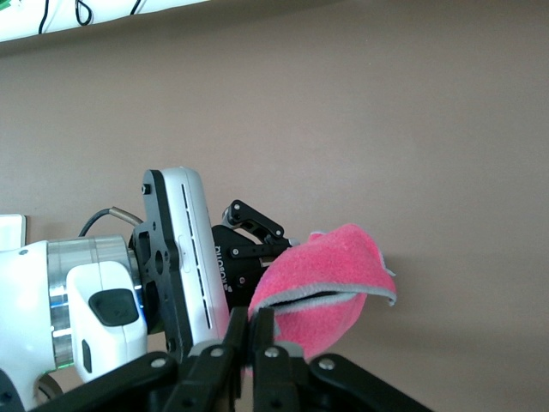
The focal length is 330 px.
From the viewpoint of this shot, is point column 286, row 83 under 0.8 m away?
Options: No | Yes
Yes
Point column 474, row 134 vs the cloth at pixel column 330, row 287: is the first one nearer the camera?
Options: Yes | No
No
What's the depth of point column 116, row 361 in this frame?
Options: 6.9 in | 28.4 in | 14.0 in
6.9 in
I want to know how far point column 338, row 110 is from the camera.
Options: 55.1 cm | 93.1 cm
55.1 cm
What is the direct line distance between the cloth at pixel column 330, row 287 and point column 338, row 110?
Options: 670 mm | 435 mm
435 mm
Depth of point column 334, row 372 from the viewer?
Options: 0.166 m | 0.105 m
0.105 m
